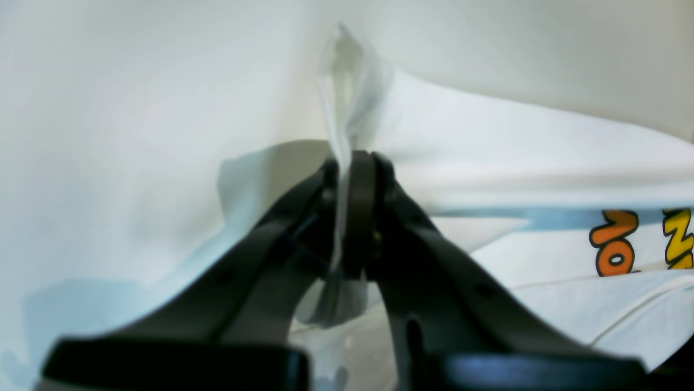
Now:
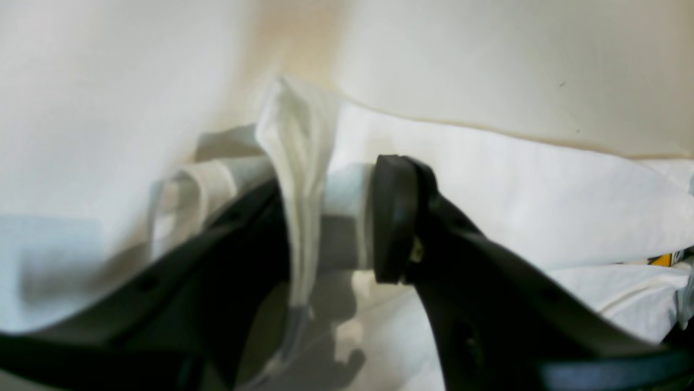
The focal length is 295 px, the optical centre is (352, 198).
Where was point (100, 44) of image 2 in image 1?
[215, 164]
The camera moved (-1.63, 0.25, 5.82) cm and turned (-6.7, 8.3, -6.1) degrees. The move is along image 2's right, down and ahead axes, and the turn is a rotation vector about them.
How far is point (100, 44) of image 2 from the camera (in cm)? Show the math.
Same point in image 1: (215, 164)
Lens distortion: small
Without the rotation = (215, 164) rotated by (6.7, -8.3, 6.1) degrees = (162, 105)
Disparity in x = 162 - 100 = 62 px
Pixels from centre = 162 - 352 = -190 px
Depth = (focal length * move right - pixels from centre * move ahead) / disparity = (295 * (-1.63) - (-190) * 5.82) / 62 = (-480.85 - (-1105.8)) / 62 = 624.95 / 62 = 10.1 cm
